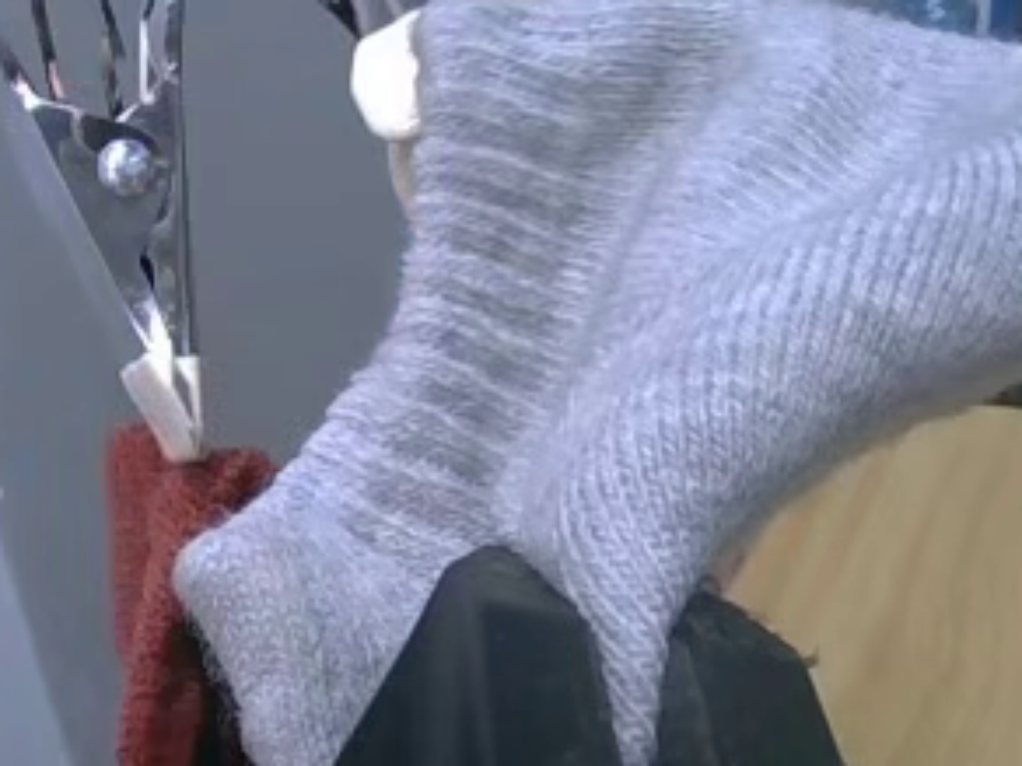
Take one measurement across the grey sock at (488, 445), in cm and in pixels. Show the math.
True span ≈ 7.3 cm
Edges: (238, 712), (887, 21)
Apparent span = √((887 - 238)² + (712 - 21)²) = 948 px
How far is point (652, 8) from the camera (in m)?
0.110
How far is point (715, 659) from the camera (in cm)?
7.7
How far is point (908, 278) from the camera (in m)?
0.083
